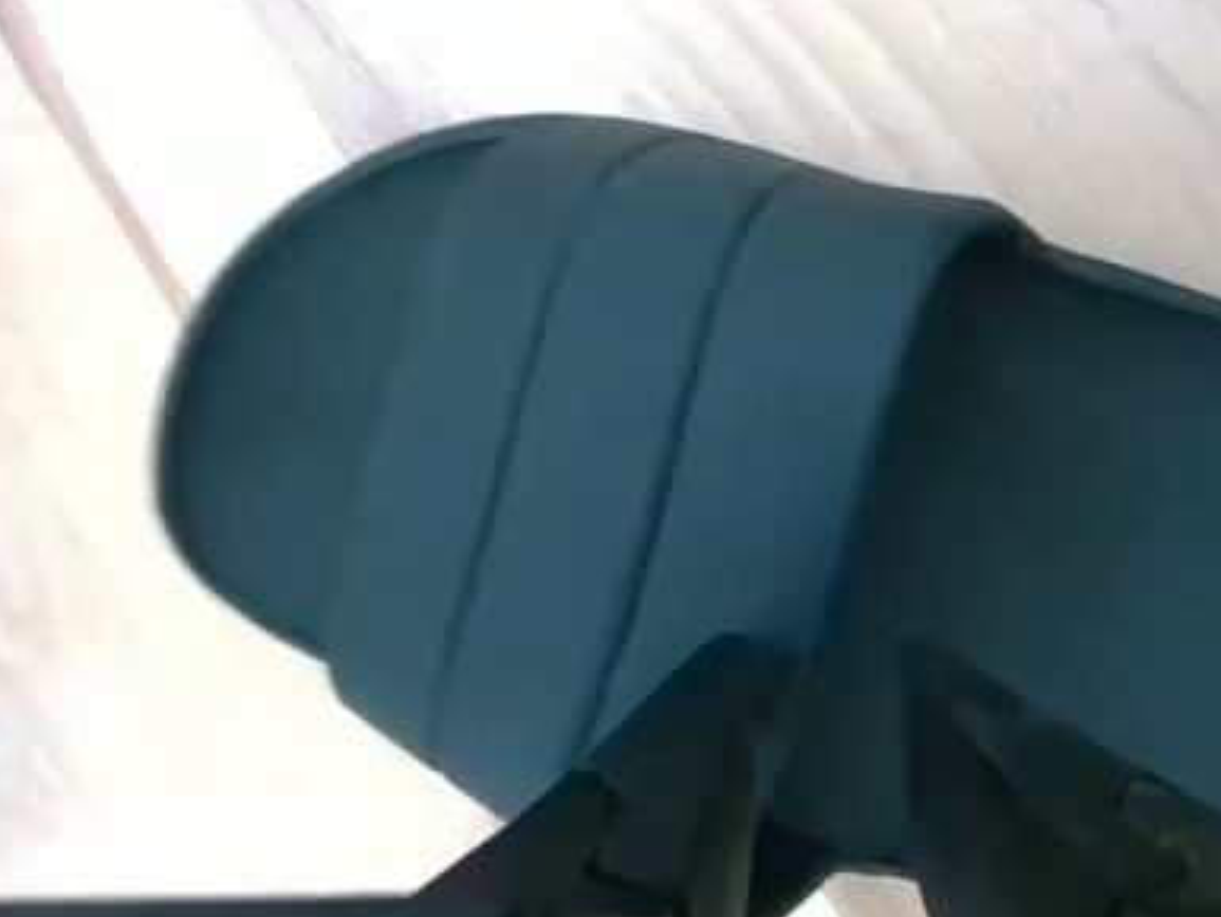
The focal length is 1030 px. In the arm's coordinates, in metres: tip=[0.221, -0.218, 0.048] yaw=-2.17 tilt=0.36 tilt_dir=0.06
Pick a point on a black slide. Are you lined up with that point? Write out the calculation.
Black slide: at (981, 506)
Where the gripper would land: (877, 605)
Gap right in the picture: about 0.016 m
Gap up in the picture: about 0.018 m
Picture right, in the arm's axes = (cos(yaw), sin(yaw)) = (cos(-2.17), sin(-2.17)) = (-0.564, -0.826)
Picture up, in the arm's axes = (-sin(yaw), cos(yaw)) = (0.826, -0.564)
Move = gap right * picture right + gap up * picture up = 0.016 * (-0.564, -0.826) + 0.018 * (0.826, -0.564) = (0.006, -0.023) m
Goal = tip + move = (0.221, -0.218) + (0.006, -0.023) = (0.227, -0.241) m
Distance to move = sqrt(0.006^2 + (-0.023)^2) = 0.024 m
Lined up (within 0.02 m)? 0.024 >= 0.02, so no
